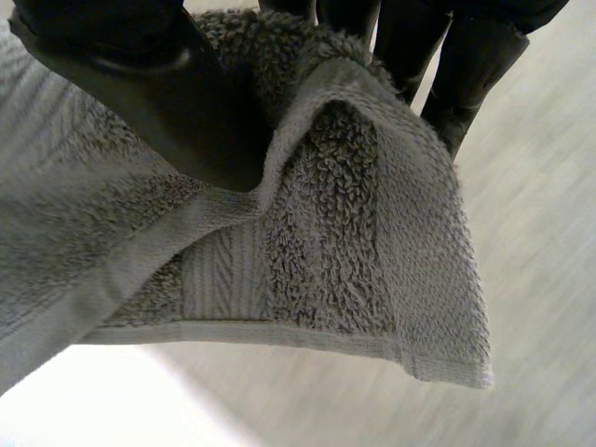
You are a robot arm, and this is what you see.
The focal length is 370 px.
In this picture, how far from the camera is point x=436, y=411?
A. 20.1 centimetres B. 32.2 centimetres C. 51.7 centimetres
C

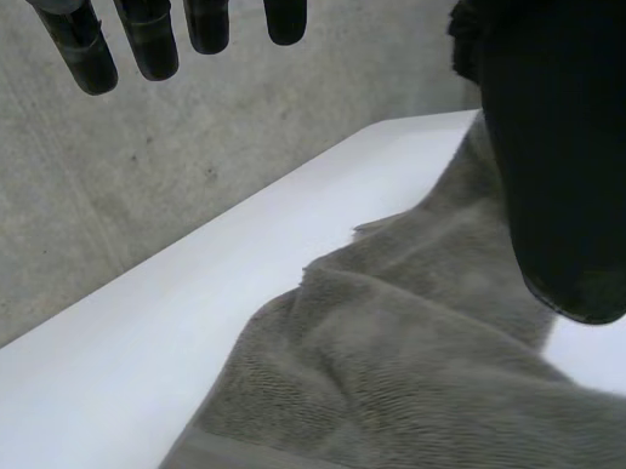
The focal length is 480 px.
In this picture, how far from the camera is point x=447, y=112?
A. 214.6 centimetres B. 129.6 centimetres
B

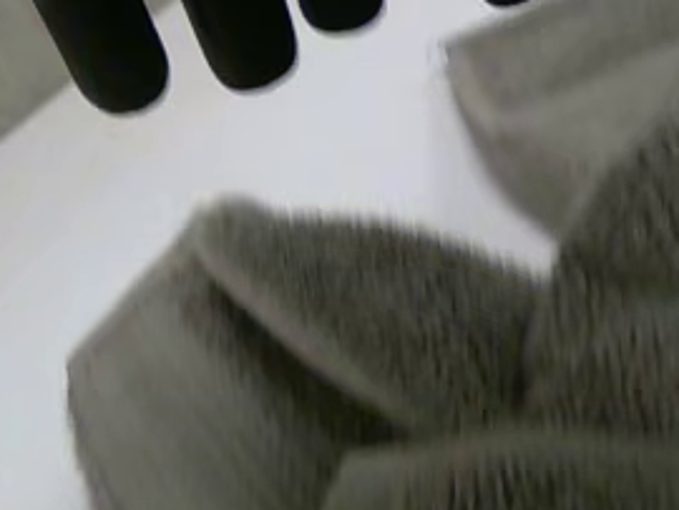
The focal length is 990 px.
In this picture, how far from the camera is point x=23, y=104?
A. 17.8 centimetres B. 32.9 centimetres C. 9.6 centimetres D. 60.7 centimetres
D

